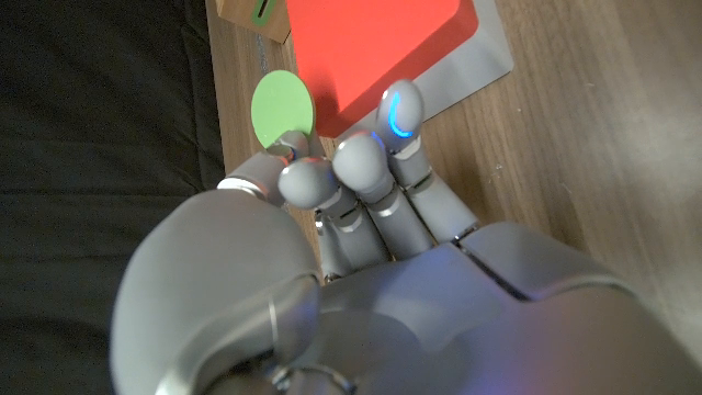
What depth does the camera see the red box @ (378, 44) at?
roughly 5.2 inches
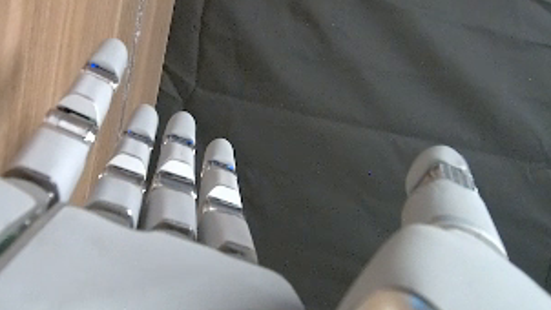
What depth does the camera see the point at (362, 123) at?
roughly 30.0 inches
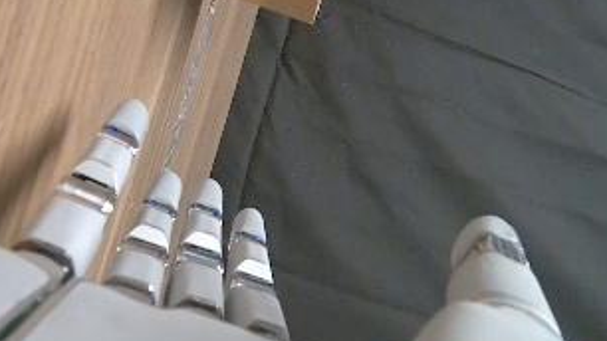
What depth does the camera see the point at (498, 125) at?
roughly 28.3 inches
